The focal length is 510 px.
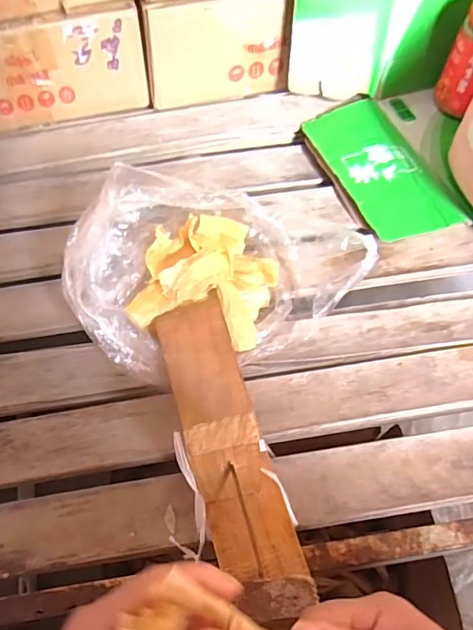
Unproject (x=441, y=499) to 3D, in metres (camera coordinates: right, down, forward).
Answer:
(0.157, 0.143, 0.381)

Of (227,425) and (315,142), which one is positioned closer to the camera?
(227,425)

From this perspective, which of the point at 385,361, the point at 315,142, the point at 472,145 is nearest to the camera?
the point at 385,361

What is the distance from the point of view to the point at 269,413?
42.3 centimetres

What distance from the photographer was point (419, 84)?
0.678m

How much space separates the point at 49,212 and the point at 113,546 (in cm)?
36.9

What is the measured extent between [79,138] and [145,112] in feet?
0.290

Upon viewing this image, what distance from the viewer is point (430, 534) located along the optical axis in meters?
0.370

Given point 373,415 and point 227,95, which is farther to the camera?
point 227,95

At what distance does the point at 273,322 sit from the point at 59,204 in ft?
0.923

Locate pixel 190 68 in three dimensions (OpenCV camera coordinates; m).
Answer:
(-0.055, -0.269, 0.636)

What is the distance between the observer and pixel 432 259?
1.751 ft

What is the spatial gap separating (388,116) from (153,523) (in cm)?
52.3

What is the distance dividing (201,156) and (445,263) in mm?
298

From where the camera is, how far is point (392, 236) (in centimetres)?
54.4

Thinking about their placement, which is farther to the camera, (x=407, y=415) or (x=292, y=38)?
(x=292, y=38)

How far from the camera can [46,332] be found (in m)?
0.482

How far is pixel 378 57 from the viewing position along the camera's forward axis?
63.4 centimetres

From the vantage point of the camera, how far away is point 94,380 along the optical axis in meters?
0.442

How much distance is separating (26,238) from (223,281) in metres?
0.226

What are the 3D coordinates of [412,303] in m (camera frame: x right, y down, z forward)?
(0.162, -0.006, 0.495)

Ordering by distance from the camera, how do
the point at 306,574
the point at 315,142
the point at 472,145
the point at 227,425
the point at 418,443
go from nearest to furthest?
the point at 227,425, the point at 306,574, the point at 418,443, the point at 472,145, the point at 315,142

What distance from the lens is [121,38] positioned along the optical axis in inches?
23.78
